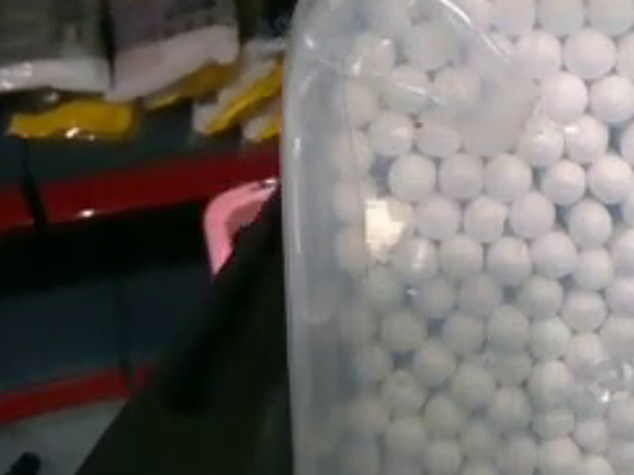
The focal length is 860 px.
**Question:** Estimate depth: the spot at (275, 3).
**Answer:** 31 inches.

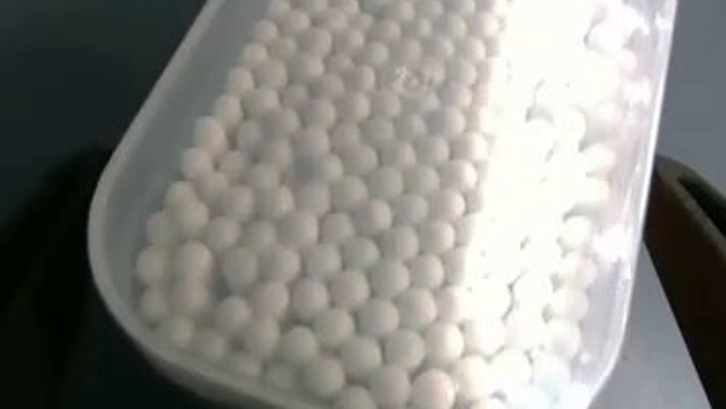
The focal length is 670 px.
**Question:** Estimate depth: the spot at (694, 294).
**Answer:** 4 inches.

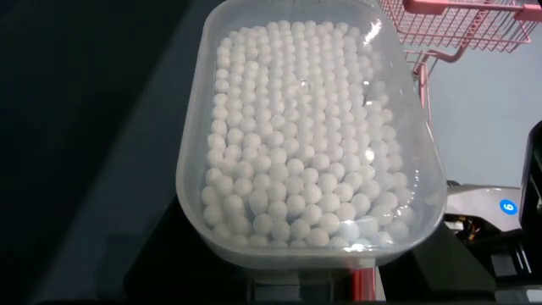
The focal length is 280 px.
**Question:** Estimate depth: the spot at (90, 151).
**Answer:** 7 inches.

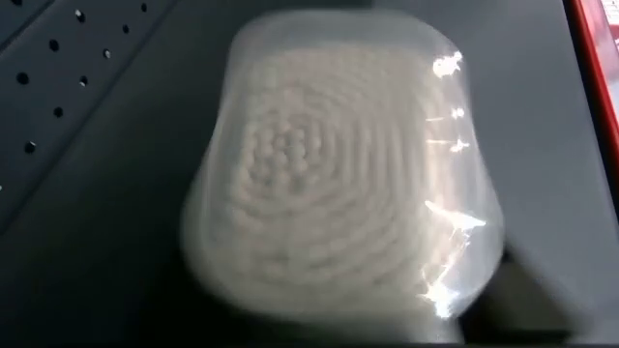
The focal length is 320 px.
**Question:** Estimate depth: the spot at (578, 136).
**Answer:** 7 inches.

